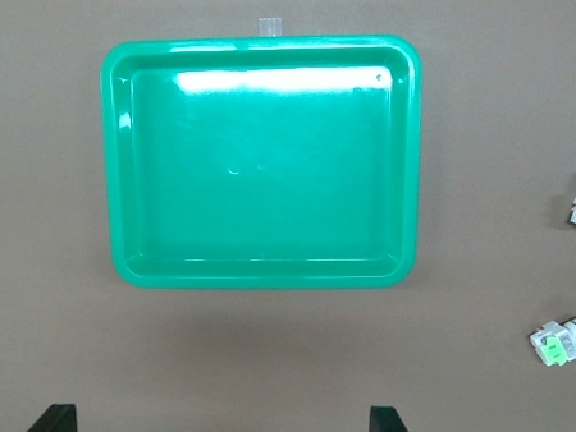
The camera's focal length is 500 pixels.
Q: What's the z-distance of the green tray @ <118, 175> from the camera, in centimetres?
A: 52.5 centimetres
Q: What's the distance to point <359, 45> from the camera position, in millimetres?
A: 508 millimetres
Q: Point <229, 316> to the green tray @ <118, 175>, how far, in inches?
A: 8.1 inches
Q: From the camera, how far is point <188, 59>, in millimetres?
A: 521 millimetres
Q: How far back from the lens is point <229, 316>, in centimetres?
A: 57.9 centimetres
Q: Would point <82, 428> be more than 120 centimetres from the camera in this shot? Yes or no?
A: no
